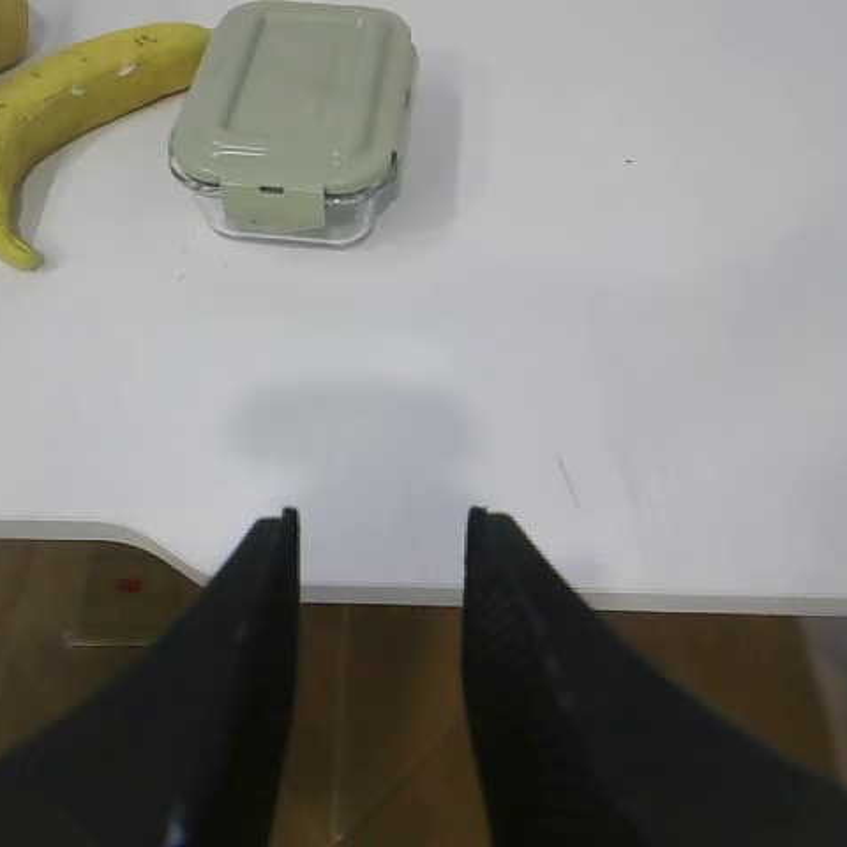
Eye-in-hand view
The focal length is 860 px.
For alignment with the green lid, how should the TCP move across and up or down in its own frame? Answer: Along its own axes, the gripper should go toward the green lid by 0.032 m left and 0.023 m up.
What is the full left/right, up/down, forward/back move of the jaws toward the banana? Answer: To touch the banana, the robot must shift its gripper 0.140 m left, 0.032 m up and 0.390 m forward.
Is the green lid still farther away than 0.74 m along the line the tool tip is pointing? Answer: no
